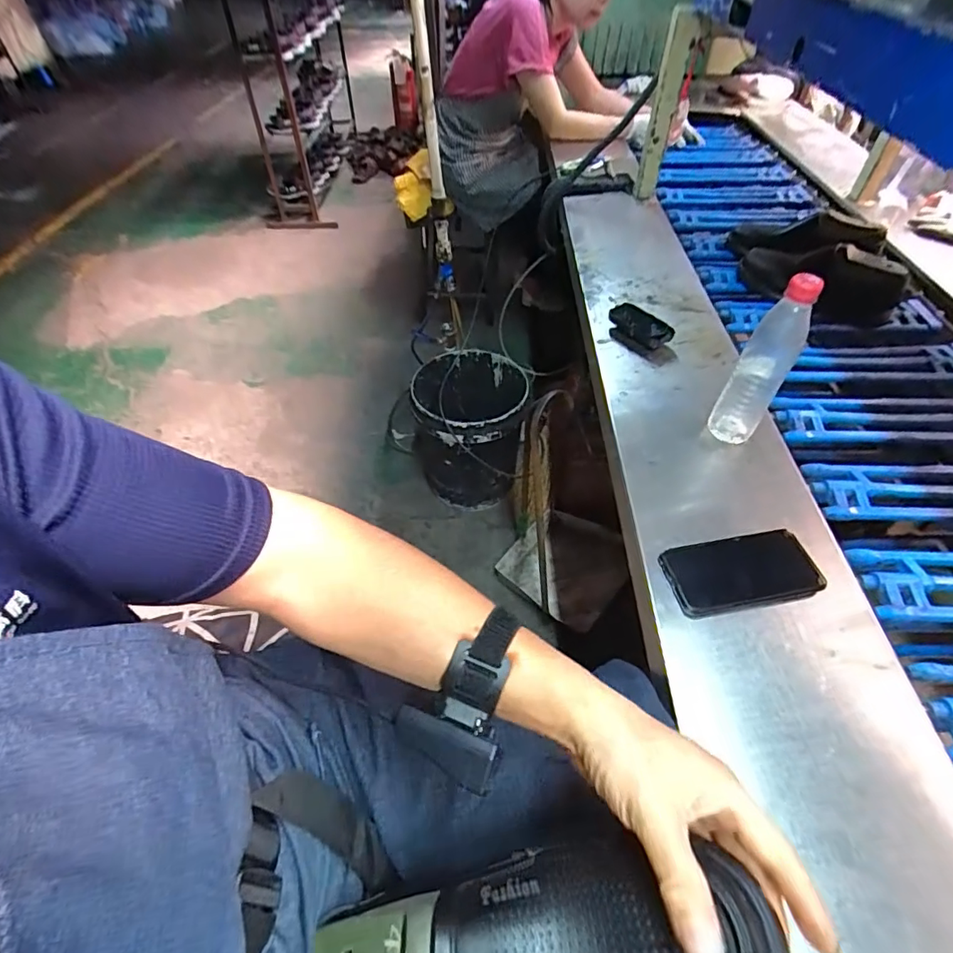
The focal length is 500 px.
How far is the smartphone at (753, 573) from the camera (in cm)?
56.1
